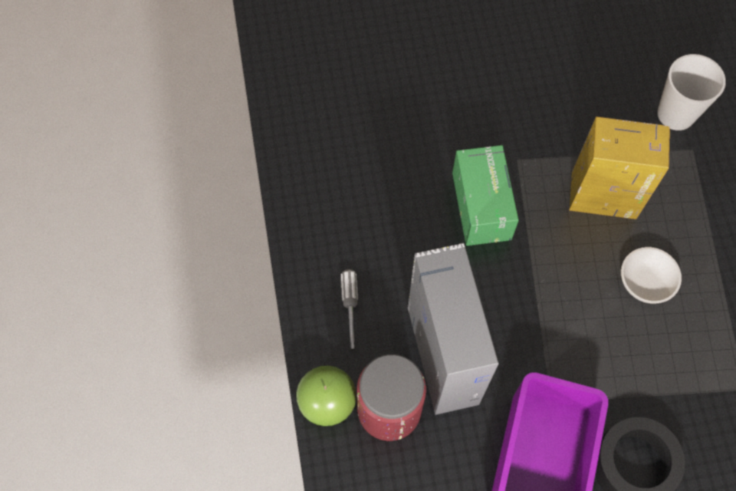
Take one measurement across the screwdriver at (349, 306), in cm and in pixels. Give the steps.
Actual size ≈ 11.5 cm
Opposite edges: (348, 269), (352, 349)
Size in the image = √((352 - 348)² + (349 - 269)²) = 80 px
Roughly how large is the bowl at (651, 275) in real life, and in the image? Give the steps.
Actual size ≈ 8.4 cm
Opposite edges: (630, 254), (672, 296)
Size in the image = √((672 - 630)² + (296 - 254)²) = 59 px
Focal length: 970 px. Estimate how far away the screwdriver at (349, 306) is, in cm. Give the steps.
Distance = focal length × actual size / size in the image = 970 × 11.5 / 80 = 139.4 cm
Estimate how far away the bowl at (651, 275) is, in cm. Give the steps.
Distance = focal length × actual size / size in the image = 970 × 8.4 / 59 = 138.1 cm
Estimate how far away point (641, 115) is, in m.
1.51
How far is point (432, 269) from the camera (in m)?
1.18
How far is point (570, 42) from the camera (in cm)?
156.0
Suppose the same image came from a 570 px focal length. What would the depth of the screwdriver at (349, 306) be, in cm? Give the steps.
Distance = focal length × actual size / size in the image = 570 × 11.5 / 80 = 81.9 cm
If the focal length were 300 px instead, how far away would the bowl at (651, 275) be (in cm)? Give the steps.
Distance = focal length × actual size / size in the image = 300 × 8.4 / 59 = 42.7 cm
